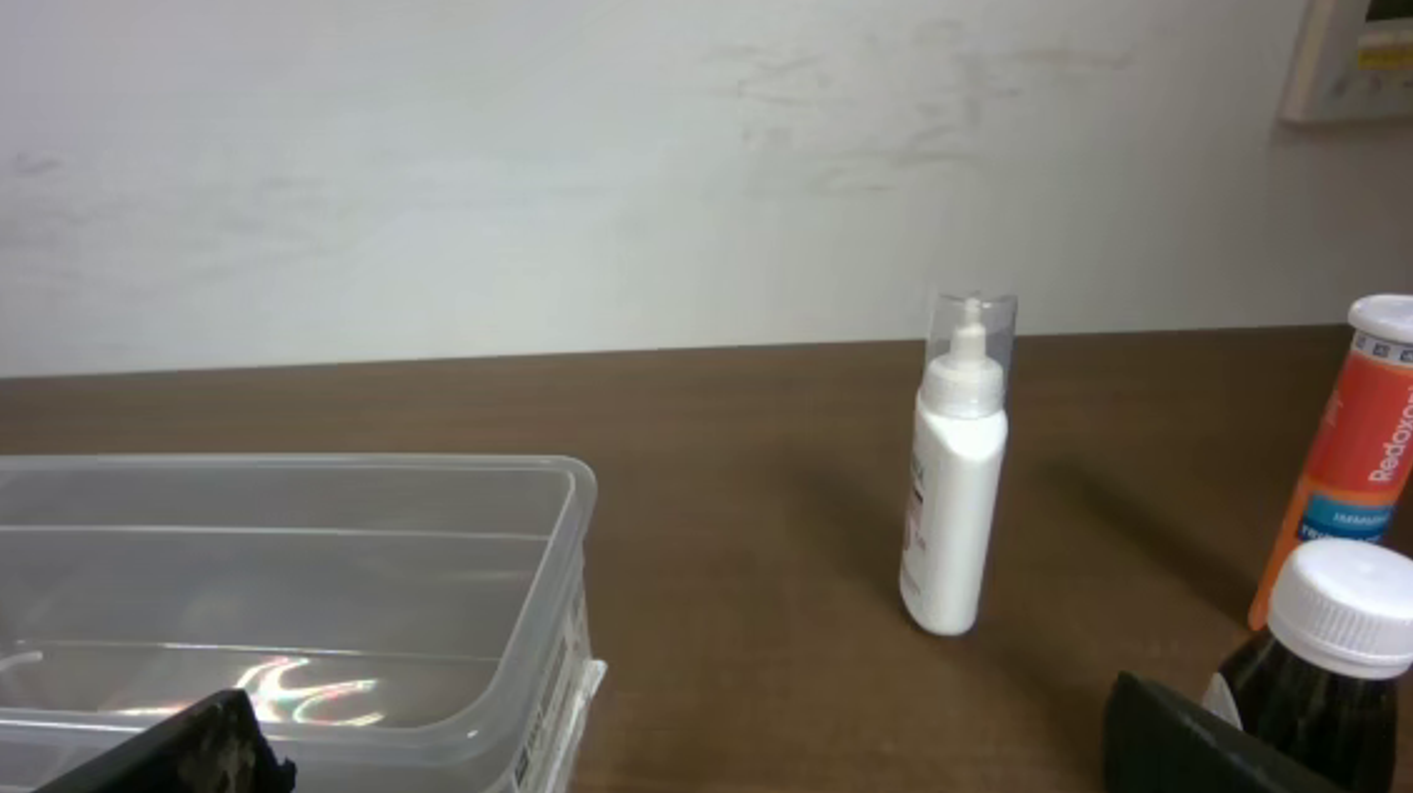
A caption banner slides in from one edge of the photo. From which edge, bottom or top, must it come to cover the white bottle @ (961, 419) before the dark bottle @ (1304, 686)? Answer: top
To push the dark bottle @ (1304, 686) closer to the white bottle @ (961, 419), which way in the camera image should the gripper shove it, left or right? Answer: left
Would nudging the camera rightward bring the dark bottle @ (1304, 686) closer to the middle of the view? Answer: yes
